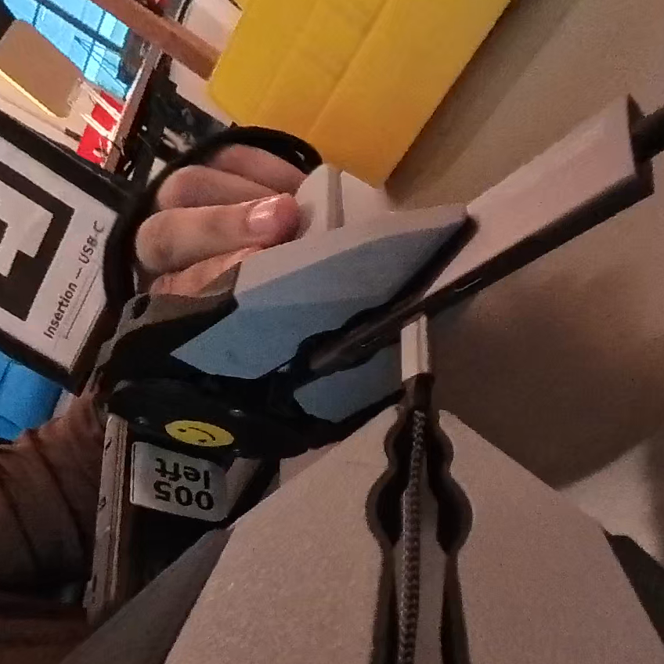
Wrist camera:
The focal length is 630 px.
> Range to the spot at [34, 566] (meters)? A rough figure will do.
0.44 m
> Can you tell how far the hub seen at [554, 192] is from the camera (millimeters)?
136 mm
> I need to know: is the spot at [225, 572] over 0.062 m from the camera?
Yes
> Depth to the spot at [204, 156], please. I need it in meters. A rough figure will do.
0.26 m
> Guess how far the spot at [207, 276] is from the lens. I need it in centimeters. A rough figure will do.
22 cm
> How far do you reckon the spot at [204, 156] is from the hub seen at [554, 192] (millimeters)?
159 mm
